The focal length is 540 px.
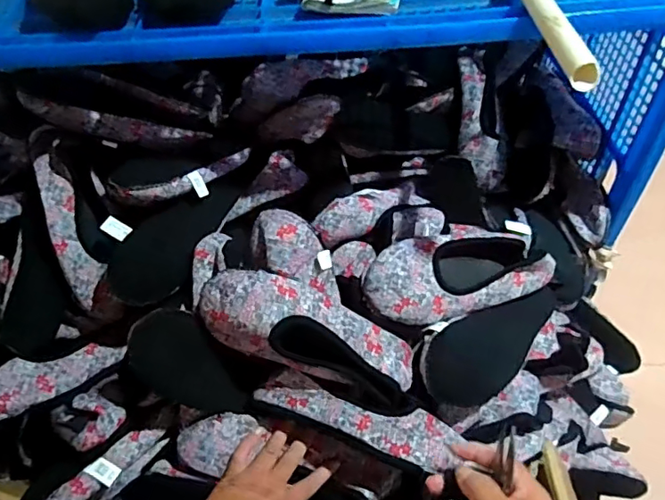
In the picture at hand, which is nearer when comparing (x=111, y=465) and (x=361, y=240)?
(x=111, y=465)

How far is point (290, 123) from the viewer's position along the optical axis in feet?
2.728

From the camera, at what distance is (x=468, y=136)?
2.893 feet

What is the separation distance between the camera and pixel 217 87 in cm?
91.5

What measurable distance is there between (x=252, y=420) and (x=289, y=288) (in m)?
0.169

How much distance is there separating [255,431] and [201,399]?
0.073 metres

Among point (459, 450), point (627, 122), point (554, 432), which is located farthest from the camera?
point (627, 122)

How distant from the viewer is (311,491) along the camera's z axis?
0.604m

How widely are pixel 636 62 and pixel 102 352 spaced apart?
813mm

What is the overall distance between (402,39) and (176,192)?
1.071ft

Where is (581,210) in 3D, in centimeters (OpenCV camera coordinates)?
(38.8, -6.2, 84.8)

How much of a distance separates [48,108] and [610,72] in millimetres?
796

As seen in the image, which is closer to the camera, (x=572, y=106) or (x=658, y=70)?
(x=658, y=70)

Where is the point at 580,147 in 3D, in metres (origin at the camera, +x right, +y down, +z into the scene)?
(0.372, -0.153, 0.817)

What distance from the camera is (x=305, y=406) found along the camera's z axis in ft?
1.960

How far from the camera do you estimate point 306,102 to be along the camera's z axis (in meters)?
0.812

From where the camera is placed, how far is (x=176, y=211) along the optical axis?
72.5 centimetres

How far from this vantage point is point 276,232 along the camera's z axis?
0.620 meters

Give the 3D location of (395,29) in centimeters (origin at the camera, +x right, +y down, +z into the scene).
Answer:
(6.8, -23.7, 58.7)

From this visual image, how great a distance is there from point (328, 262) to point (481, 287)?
19.2 centimetres

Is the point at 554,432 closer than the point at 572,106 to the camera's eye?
Yes

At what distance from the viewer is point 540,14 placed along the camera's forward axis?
537 mm

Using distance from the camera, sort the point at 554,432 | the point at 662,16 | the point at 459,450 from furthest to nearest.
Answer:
the point at 554,432
the point at 662,16
the point at 459,450
